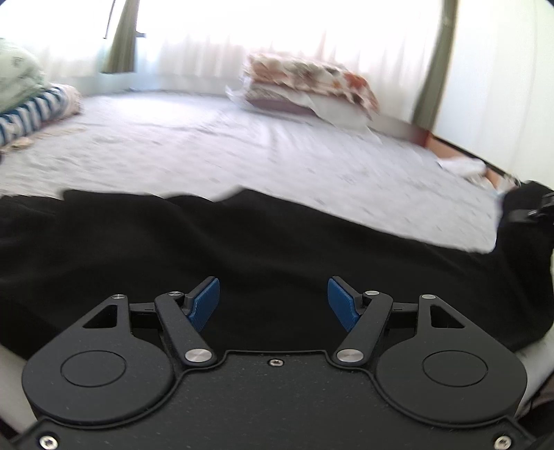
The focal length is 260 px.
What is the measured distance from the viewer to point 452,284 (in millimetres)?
252

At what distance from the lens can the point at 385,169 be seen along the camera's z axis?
0.742m

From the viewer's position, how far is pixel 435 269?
27.8cm

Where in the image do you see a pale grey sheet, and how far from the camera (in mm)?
(242, 145), 600 mm

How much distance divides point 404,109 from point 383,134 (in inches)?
10.95

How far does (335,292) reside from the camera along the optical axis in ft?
0.411

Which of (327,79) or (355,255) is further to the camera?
(327,79)

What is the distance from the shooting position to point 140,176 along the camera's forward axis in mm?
355

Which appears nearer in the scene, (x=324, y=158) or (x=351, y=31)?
(x=324, y=158)

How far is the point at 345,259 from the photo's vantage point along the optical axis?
0.266m

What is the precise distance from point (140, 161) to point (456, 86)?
1.864 meters

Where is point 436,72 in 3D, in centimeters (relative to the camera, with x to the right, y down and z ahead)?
(119.4, -107.0, 144.3)

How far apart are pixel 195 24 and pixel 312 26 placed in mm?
772

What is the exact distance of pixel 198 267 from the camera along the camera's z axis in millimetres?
210

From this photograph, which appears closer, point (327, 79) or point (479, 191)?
point (479, 191)

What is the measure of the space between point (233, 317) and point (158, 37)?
187.0cm

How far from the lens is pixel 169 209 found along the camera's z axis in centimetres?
23.9

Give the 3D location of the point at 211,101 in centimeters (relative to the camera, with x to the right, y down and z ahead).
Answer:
(-34.5, -60.7, 125.7)
